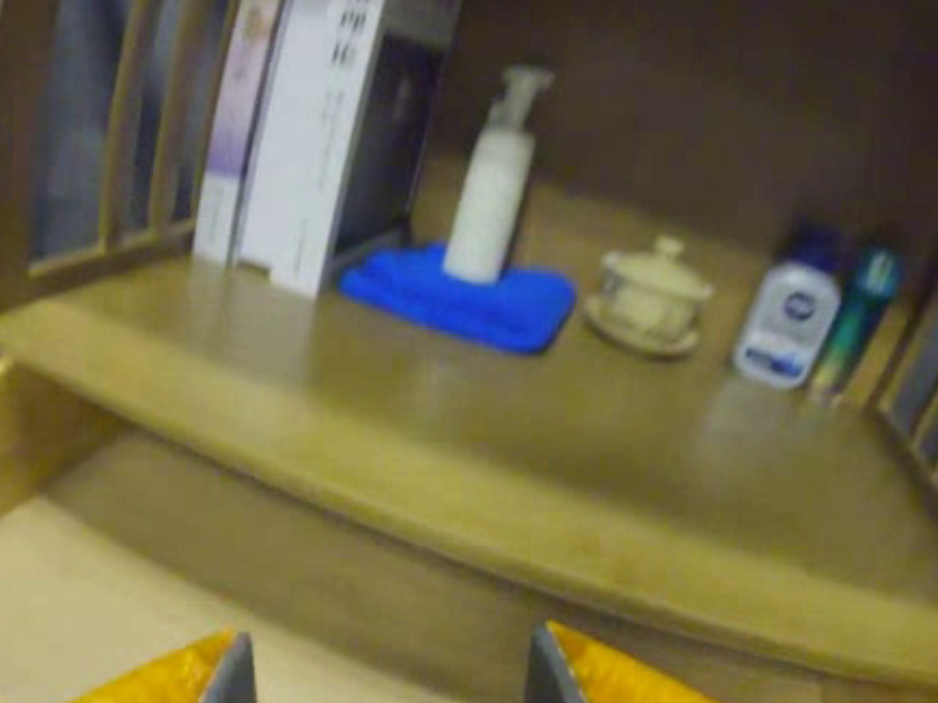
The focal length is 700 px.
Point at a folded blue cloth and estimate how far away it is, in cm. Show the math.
Position in the image: (458, 302)
Opposite edges: (351, 267), (565, 319)
Size in pixels = √((565 − 351)² + (319 − 267)²) = 220 px
Actual size ≈ 14.2 cm
Depth = focal length × actual size ÷ size in pixels = 700 × 14.2 ÷ 220 = 45.2 cm
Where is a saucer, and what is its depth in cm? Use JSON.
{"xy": [643, 343], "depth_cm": 45.6}
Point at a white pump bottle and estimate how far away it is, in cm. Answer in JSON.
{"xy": [497, 177], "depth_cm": 48.5}
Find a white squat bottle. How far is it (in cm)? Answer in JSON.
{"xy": [790, 313], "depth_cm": 45.5}
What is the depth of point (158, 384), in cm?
29.3
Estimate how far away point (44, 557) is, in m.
0.319
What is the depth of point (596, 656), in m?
0.128
